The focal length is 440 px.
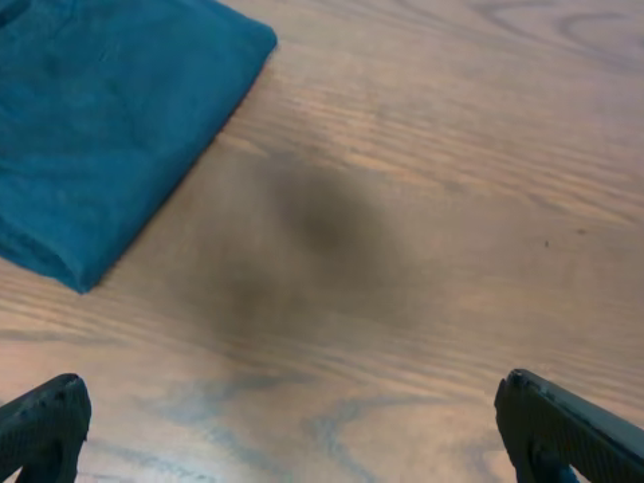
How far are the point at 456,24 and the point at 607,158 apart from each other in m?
0.21

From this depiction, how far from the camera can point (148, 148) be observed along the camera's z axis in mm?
319

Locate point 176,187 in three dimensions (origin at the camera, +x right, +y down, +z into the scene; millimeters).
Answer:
(-124, -46, 361)

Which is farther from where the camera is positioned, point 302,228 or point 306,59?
point 306,59

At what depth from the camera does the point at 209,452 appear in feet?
0.95

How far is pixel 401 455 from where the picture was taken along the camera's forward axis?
12.11 inches

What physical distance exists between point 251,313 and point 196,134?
15.0 centimetres

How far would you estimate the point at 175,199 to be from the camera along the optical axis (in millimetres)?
357

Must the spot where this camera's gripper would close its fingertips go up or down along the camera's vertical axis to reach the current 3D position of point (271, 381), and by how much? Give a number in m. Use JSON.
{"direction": "down", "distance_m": 0.067}

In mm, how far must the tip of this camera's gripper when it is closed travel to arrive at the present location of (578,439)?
53

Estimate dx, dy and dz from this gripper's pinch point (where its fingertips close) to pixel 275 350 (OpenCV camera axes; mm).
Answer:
(-28, 47, 227)

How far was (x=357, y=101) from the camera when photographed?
42.4 cm

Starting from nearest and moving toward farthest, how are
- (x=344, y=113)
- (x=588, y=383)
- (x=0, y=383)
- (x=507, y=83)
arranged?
(x=0, y=383) < (x=588, y=383) < (x=344, y=113) < (x=507, y=83)

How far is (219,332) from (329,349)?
0.08 metres

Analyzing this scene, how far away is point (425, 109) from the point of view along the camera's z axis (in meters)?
0.43

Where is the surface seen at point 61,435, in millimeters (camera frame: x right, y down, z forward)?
(-51, 38, 82)

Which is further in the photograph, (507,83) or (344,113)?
(507,83)

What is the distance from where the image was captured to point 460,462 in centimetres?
31.2

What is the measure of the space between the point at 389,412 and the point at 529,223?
21.0cm

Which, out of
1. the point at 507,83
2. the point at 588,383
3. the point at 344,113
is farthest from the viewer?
the point at 507,83

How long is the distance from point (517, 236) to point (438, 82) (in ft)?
0.58

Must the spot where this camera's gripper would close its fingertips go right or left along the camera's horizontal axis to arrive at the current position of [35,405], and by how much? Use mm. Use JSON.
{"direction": "left", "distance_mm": 44}

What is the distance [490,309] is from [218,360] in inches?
8.61

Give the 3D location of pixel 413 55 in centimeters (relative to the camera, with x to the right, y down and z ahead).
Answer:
(9.4, -19.3, 45.9)

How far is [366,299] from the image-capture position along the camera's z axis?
1.141 ft

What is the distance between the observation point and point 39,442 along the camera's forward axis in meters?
0.07

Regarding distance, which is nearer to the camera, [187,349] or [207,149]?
[187,349]
